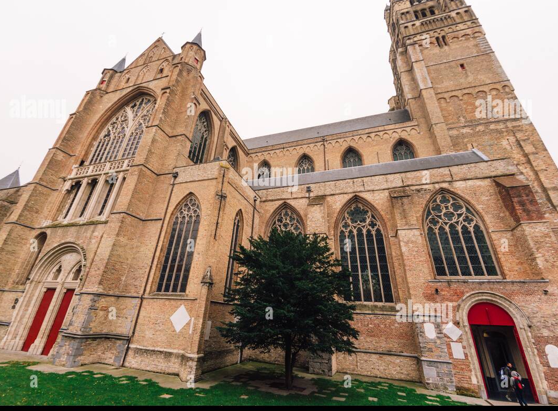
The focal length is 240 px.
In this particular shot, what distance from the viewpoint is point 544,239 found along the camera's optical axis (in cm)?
1021

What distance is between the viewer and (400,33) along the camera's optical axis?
2673 cm

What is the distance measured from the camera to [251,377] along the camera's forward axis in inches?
376

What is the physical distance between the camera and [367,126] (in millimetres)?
24889

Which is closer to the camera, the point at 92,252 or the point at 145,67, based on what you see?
the point at 92,252

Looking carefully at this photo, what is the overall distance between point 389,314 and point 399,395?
330 cm

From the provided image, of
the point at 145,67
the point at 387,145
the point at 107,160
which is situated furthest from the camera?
the point at 387,145

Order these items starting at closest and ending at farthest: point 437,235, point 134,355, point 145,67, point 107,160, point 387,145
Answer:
point 134,355 → point 437,235 → point 107,160 → point 145,67 → point 387,145

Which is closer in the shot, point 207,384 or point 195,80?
point 207,384

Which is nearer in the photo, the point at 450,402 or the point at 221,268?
the point at 450,402

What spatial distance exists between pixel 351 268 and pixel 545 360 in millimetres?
7227

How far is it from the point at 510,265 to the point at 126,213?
17079 mm

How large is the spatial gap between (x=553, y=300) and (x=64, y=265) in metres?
21.2

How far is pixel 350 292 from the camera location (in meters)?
8.73

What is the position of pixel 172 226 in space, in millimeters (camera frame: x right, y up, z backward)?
(-5397, -1048, -11947)

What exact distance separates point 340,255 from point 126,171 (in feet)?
42.2

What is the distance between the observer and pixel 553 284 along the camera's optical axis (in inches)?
379

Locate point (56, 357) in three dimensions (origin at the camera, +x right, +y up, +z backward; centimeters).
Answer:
(-847, -577, -891)

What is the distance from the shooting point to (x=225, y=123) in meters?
19.3

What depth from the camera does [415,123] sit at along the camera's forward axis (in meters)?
21.1

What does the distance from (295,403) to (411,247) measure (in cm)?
797

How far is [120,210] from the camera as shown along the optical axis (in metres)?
11.1
